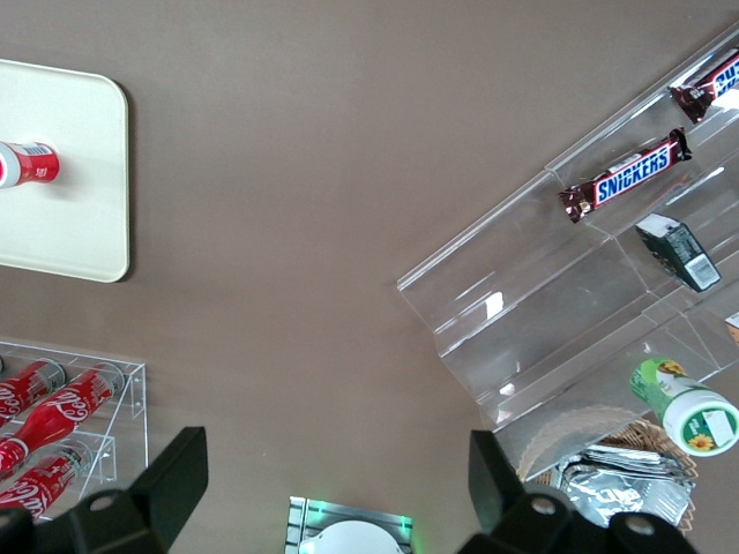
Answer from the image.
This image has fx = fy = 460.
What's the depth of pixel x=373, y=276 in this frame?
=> 60 centimetres
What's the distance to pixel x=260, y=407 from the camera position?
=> 68 centimetres
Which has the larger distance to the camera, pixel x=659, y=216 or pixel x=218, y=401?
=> Pixel x=218, y=401
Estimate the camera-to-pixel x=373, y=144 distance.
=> 55 centimetres
